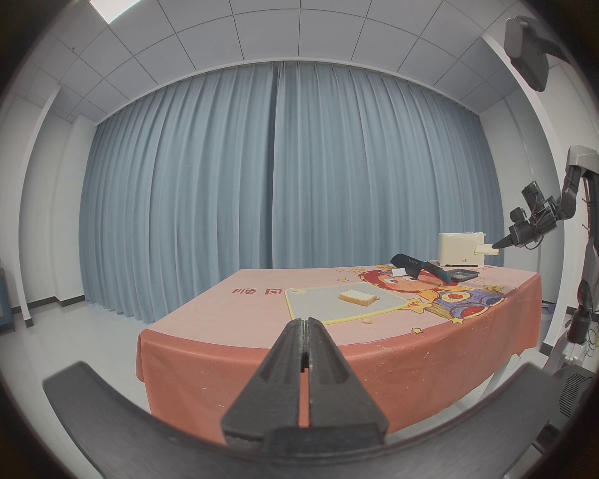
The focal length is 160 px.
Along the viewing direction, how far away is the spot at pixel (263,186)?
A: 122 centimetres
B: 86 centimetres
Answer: A: 122 centimetres
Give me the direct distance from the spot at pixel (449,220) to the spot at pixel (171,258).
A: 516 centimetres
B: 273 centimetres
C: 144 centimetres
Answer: B: 273 centimetres
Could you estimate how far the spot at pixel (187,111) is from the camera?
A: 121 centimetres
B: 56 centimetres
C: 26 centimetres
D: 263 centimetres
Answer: A: 121 centimetres
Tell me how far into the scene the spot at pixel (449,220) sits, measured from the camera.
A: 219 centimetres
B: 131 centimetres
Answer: B: 131 centimetres
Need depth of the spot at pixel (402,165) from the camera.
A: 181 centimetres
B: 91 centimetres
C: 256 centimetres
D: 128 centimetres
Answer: D: 128 centimetres
